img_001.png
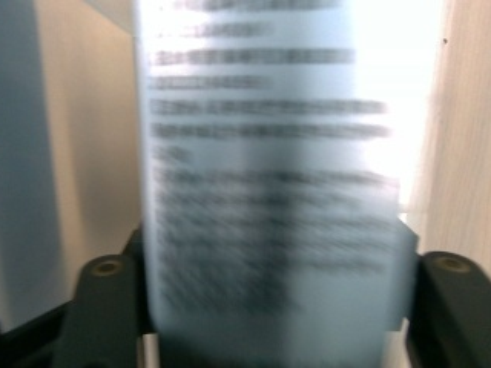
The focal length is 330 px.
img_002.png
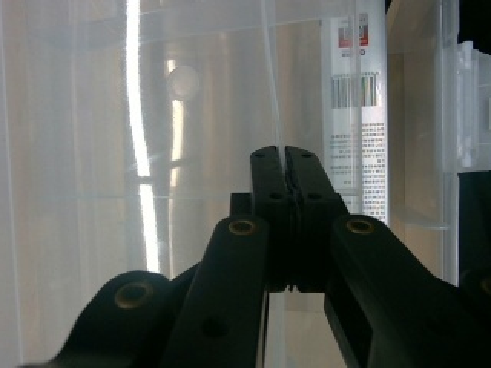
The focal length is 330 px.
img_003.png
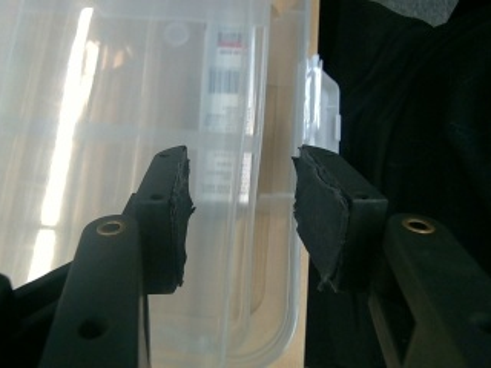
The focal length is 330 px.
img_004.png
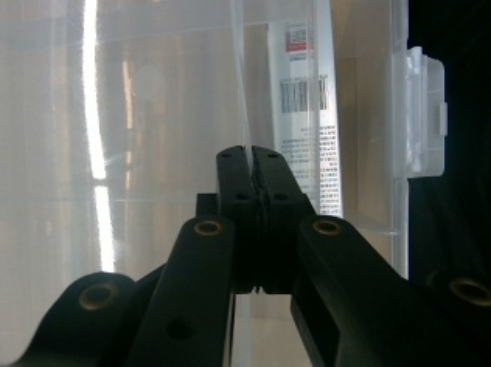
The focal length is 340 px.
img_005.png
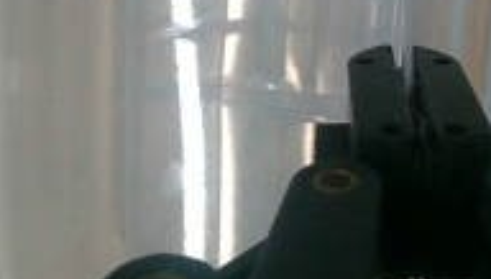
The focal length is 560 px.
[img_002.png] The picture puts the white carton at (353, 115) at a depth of 0.182 meters.
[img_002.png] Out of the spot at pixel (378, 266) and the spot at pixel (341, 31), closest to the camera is the spot at pixel (378, 266).
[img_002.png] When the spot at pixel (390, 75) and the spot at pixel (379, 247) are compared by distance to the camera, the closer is the spot at pixel (379, 247).
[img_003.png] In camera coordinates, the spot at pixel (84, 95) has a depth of 0.241 meters.
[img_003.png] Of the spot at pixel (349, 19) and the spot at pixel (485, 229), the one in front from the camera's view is the spot at pixel (485, 229).
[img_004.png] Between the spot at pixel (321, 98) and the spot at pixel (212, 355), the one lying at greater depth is the spot at pixel (321, 98).
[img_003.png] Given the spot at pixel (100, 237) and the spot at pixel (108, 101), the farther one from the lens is the spot at pixel (108, 101).
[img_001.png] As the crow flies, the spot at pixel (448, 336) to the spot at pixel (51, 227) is 0.143 meters.
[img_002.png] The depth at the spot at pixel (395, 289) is 0.057 meters.
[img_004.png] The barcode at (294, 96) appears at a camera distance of 0.187 meters.
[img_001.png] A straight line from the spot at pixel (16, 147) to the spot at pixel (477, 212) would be 0.190 meters long.
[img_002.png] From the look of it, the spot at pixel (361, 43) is 0.179 meters from the camera.
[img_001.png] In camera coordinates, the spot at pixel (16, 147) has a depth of 0.132 meters.
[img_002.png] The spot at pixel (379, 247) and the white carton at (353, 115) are 0.129 meters apart.
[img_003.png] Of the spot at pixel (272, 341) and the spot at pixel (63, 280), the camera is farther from the spot at pixel (272, 341).
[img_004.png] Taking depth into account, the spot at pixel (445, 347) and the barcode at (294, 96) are 0.155 meters apart.
